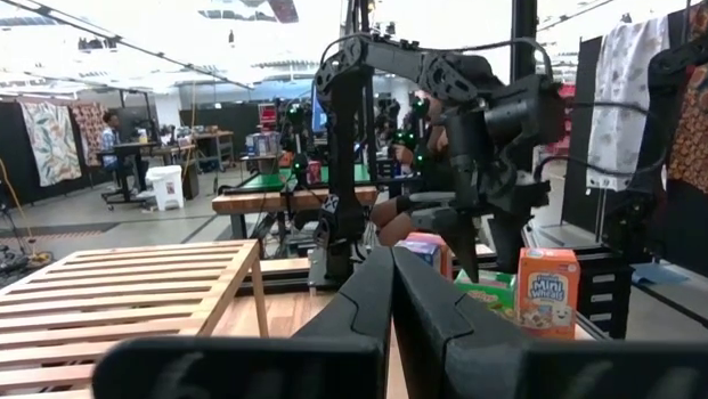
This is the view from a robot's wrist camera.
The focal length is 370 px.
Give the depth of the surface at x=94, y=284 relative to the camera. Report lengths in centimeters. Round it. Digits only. 41
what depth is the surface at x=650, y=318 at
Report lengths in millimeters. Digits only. 2218
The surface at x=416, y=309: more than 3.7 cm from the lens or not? yes
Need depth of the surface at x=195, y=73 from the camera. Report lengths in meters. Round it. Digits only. 5.06
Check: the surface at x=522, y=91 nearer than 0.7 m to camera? yes
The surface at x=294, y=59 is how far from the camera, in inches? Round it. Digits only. 202
